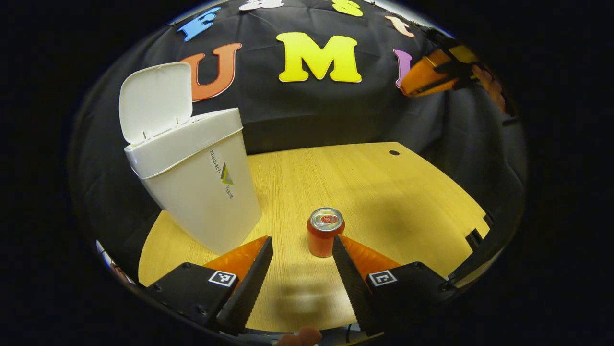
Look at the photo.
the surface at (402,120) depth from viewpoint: 62.3 cm
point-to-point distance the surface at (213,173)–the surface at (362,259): 22.4 cm
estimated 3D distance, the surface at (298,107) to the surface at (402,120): 53.3 cm
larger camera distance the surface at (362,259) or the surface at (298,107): The surface at (298,107)
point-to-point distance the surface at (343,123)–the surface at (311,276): 63.0 cm
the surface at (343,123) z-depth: 61.6 cm
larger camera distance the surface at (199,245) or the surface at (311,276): The surface at (199,245)
